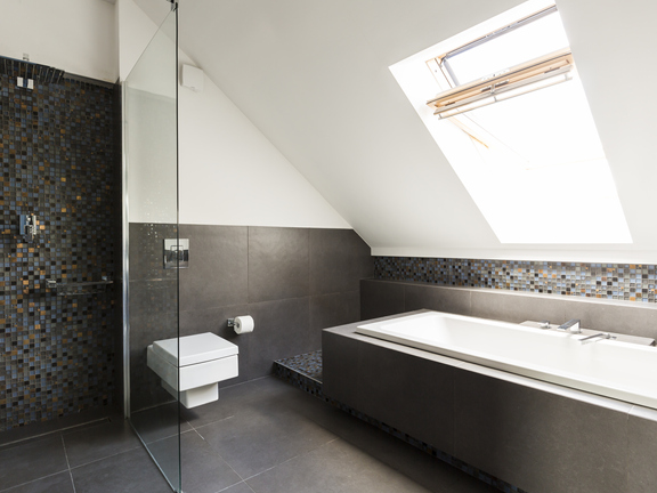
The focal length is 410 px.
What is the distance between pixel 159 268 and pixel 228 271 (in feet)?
3.66

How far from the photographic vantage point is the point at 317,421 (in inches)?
103

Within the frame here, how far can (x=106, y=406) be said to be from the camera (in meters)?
2.80

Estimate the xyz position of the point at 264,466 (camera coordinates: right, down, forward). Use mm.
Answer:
(-335, 1131, 2107)

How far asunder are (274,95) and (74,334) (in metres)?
2.12

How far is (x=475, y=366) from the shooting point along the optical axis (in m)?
2.02

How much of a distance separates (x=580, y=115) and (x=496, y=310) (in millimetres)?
1447

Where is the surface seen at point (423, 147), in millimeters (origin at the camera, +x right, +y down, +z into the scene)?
(602, -628, 2653)

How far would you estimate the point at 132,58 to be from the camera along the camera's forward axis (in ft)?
9.12

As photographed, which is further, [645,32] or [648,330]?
[648,330]

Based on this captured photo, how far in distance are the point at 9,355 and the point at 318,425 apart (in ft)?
6.35

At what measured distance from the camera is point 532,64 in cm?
209

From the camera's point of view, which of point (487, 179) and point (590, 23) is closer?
point (590, 23)

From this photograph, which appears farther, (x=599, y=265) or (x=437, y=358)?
(x=599, y=265)

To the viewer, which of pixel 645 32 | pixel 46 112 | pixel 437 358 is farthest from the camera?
pixel 46 112

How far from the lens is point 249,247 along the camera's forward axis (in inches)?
131

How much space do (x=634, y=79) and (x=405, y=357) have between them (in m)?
1.62

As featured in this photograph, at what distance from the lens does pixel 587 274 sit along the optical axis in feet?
9.35

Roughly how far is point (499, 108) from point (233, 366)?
2.34 m

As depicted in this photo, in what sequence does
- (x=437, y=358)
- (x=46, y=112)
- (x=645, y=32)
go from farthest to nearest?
(x=46, y=112) → (x=437, y=358) → (x=645, y=32)

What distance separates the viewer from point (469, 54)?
231cm

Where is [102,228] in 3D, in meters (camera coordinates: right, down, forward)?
(-1.56, -0.12, 2.77)

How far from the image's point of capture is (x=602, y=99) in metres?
1.89
